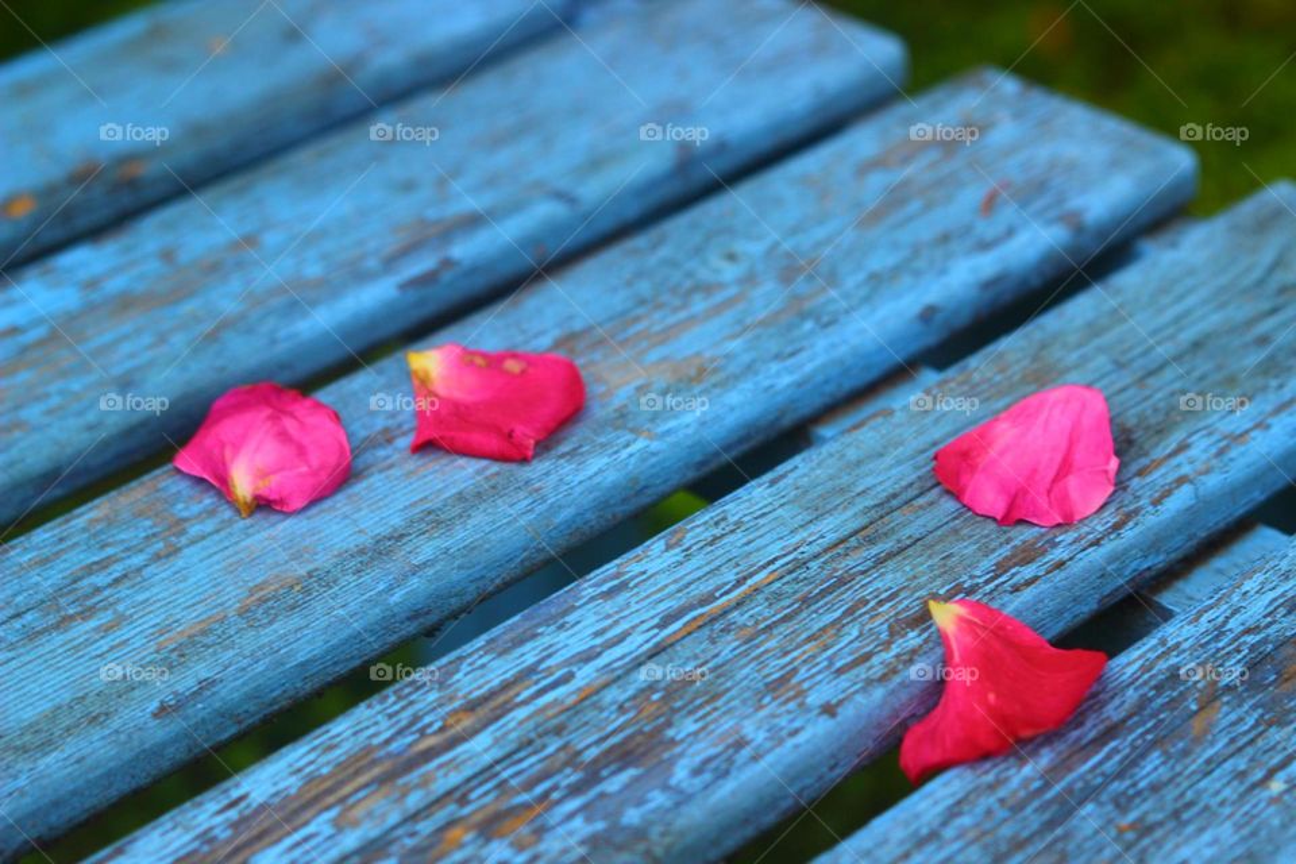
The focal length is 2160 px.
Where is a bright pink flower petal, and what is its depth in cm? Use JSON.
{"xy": [995, 689], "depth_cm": 38.4}
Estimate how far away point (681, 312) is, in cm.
47.9
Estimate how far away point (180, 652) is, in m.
0.409
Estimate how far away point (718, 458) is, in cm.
45.1
